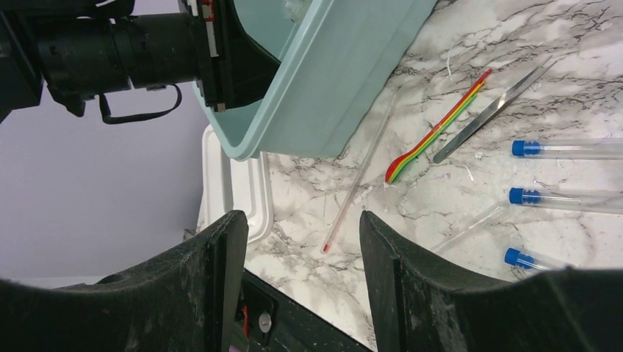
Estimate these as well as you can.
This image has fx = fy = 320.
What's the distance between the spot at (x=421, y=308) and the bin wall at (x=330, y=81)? About 27.7cm.
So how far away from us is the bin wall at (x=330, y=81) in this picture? Depth: 31.2cm.
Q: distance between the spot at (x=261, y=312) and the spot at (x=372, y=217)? Looks like 40.4cm.
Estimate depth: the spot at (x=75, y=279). The depth is 61.3cm.
